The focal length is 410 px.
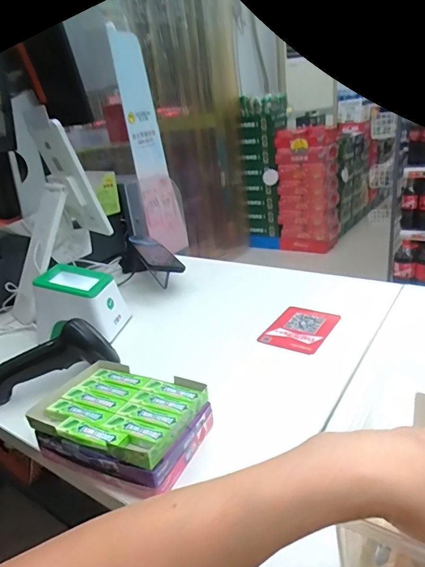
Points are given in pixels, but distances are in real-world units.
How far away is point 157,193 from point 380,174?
154.8cm

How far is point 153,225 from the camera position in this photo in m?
1.179

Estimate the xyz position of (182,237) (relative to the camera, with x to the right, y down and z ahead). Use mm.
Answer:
(-92, -142, 1267)

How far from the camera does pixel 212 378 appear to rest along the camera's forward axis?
0.919 m

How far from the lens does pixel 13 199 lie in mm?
1049

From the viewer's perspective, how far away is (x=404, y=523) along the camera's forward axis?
20.7 cm

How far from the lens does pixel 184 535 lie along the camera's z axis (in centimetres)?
21.2

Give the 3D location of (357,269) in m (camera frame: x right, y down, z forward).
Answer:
(0.928, -0.090, 2.650)

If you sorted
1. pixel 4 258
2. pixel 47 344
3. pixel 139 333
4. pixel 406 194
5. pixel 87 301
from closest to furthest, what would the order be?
pixel 47 344
pixel 87 301
pixel 139 333
pixel 4 258
pixel 406 194

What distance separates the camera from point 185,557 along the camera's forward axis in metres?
0.207

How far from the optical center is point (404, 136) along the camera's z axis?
2178 millimetres

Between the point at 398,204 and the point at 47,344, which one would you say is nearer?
the point at 47,344

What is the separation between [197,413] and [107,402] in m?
0.105

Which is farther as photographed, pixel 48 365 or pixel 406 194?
pixel 406 194

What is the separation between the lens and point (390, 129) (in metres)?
2.180

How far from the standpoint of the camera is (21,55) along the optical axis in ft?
3.386

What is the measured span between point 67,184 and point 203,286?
347 millimetres

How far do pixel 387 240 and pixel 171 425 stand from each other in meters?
2.228

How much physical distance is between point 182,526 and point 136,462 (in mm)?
177

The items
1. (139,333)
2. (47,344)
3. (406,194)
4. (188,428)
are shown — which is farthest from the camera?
(406,194)

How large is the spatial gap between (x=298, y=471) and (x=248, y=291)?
729 millimetres

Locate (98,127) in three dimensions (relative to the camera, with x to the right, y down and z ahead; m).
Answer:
(-0.403, -0.554, 1.469)

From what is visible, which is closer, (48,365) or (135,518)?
(135,518)
